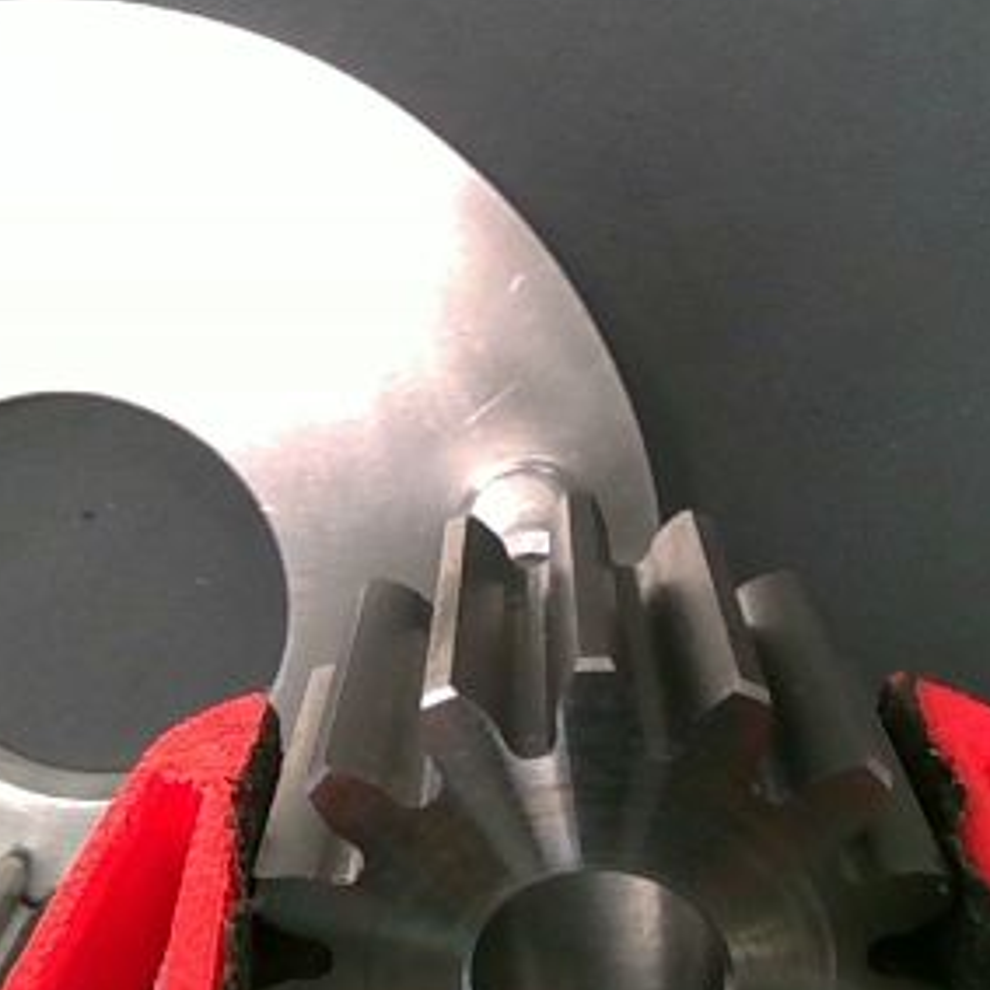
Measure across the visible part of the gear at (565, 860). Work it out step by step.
Actual size ~ 3.5 cm
Edges: (341, 860), (939, 860)
Size in pixels = 939 - 341 = 598 px
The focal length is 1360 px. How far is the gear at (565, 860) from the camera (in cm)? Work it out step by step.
Depth = focal length * actual size / size in pixels = 1360 * 3.5 / 598 = 8.0 cm
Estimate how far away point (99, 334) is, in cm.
14.8
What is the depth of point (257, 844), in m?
0.082
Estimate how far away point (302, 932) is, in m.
0.080
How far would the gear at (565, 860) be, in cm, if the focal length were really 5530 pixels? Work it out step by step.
Depth = focal length * actual size / size in pixels = 5530 * 3.5 / 598 = 32.4 cm
